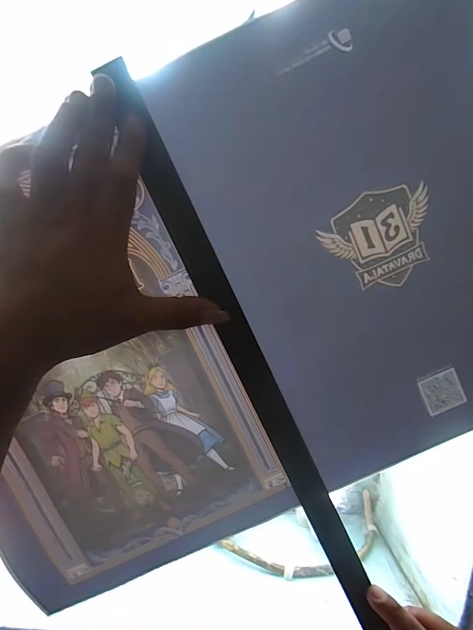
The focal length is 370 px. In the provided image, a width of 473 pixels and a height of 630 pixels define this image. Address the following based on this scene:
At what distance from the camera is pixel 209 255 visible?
25.7 cm

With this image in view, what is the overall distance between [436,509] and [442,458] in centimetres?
5.5

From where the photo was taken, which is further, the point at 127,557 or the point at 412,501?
the point at 412,501

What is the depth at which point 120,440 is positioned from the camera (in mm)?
266

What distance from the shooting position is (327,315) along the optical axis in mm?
412

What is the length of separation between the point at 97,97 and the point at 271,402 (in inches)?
9.06

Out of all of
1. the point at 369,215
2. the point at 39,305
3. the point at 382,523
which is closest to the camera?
the point at 39,305

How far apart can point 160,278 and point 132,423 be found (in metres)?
0.11

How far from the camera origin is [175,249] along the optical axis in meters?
0.26

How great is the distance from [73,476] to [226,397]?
128 millimetres

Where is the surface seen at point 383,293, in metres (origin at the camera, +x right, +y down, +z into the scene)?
(0.154, -0.021, 0.382)

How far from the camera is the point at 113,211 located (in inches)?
9.24

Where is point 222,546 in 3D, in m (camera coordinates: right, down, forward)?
(-0.017, 0.265, 0.398)

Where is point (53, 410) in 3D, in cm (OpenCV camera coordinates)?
(-13.3, 7.0, 26.4)

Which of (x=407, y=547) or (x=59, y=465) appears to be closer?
(x=59, y=465)

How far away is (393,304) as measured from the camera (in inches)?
14.88

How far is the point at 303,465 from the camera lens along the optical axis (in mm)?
268

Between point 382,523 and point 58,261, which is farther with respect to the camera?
point 382,523

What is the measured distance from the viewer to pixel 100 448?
266mm

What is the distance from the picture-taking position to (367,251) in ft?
0.84

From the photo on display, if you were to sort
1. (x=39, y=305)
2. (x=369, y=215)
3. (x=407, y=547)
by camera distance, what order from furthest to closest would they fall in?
(x=407, y=547), (x=369, y=215), (x=39, y=305)

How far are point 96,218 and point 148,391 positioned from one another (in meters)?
0.12

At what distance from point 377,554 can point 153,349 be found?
0.38m
